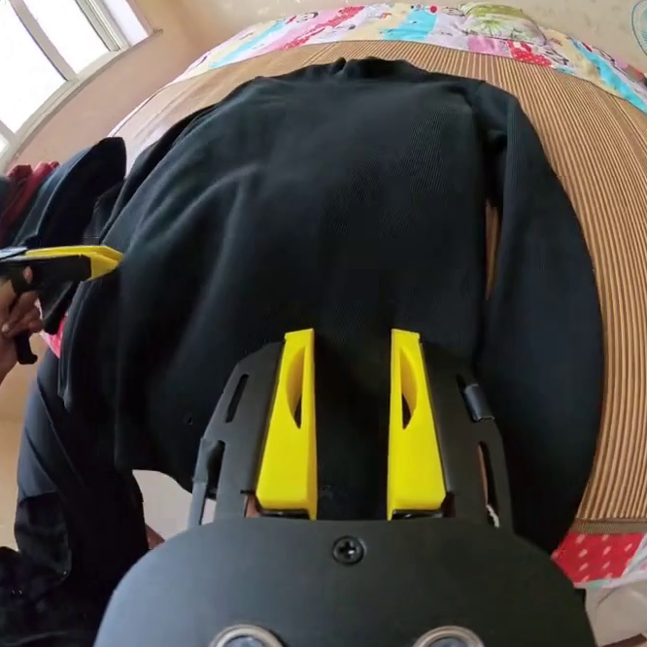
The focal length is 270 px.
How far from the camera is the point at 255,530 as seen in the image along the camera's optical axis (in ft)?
0.149

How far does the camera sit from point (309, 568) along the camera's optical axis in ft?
0.127

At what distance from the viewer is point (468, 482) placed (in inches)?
2.22

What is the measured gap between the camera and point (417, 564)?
3.7 cm

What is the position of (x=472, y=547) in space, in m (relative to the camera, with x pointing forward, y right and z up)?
(0.037, 0.029, -0.045)

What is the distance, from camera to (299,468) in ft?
0.212

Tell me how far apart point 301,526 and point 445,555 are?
3.0 cm

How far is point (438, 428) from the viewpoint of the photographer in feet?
0.234

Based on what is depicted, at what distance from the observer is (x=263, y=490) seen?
0.198 ft

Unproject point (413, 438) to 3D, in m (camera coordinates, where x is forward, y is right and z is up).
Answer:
(0.070, 0.025, -0.033)

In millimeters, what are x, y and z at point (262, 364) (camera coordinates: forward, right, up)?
(99, -23, -15)

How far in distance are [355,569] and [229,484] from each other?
3.9 cm

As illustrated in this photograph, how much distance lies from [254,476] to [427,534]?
0.148 ft

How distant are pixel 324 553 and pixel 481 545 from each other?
0.032 metres

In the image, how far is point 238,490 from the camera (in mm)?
61

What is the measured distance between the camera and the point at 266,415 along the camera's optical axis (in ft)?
0.265
